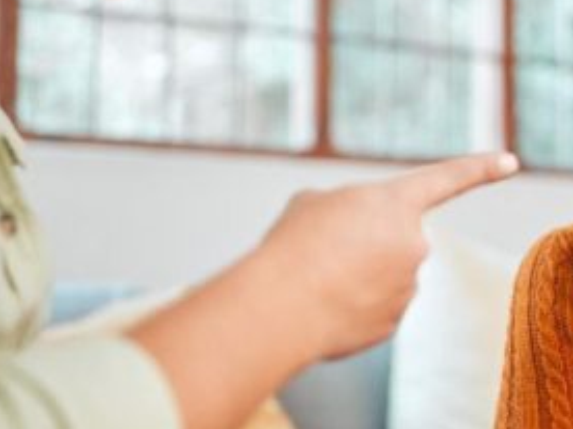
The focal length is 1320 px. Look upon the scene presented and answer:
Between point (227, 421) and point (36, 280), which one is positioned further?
point (36, 280)

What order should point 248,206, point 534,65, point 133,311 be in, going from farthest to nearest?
point 534,65, point 248,206, point 133,311

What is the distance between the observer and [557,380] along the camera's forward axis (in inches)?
44.1

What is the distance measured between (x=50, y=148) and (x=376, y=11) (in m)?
1.21

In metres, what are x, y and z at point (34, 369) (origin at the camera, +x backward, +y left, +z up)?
(-0.53, 0.10, -0.06)

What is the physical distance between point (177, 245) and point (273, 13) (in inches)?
33.5

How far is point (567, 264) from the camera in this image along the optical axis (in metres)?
1.20

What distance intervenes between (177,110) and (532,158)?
4.21ft

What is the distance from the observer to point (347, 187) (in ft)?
2.18

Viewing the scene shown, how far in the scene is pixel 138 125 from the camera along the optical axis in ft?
12.4

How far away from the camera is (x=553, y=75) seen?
449cm

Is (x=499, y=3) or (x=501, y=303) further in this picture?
(x=499, y=3)

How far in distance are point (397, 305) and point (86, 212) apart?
290 centimetres

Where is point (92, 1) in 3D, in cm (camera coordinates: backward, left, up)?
(-377, 53, 59)

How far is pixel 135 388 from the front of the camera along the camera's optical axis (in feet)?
1.74

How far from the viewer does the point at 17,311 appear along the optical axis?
26.5 inches

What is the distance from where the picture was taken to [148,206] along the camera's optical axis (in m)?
3.58

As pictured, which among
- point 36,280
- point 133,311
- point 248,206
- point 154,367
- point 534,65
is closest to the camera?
point 154,367

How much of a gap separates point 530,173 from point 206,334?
3.84 meters

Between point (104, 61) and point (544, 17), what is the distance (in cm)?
160

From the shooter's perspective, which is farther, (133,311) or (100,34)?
(100,34)

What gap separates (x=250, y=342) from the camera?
1.86 ft

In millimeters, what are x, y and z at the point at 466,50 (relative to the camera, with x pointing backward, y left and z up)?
(-4339, -593, 544)
